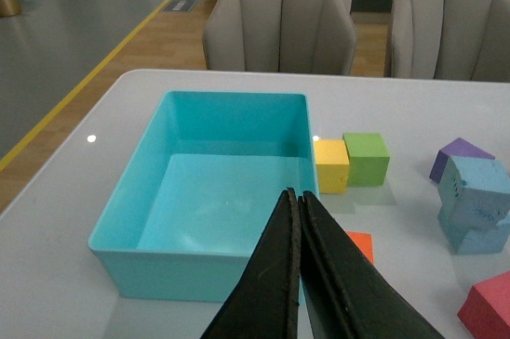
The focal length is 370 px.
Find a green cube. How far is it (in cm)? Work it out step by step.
Position in the image: (366, 147)
Edges: (364, 133), (370, 185)
Apparent span = √((370 − 364)² + (185 − 133)²) = 52 px
Physical span ≈ 8.1 cm
Depth = focal length × physical span / apparent span = 370 × 8.1 / 52 = 57.6 cm
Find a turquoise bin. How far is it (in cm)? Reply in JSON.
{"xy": [217, 156], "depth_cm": 63.1}
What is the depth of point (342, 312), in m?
0.063
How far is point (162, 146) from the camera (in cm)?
58.4
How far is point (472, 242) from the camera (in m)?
0.457
